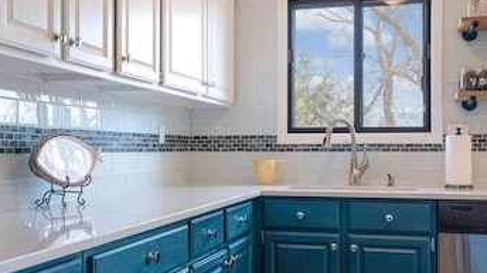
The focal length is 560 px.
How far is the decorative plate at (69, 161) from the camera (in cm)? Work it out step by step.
Edges: (28, 161), (100, 161)
True size ~ 26.5 cm
Size in pixels = 100 - 28 = 72 px
Depth = focal length * true size / size in pixels = 560 * 26.5 / 72 = 206.1 cm
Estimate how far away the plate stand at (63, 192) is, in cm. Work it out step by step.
Edges: (34, 201), (85, 199)
True size ~ 19.1 cm
Size in pixels = sqrt((85 - 34)**2 + (201 - 199)**2) = 51 px
Depth = focal length * true size / size in pixels = 560 * 19.1 / 51 = 209.7 cm
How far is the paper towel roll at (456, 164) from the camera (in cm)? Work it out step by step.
Edges: (458, 134), (458, 188)
True size ~ 29.2 cm
Size in pixels = 188 - 134 = 54 px
Depth = focal length * true size / size in pixels = 560 * 29.2 / 54 = 302.8 cm
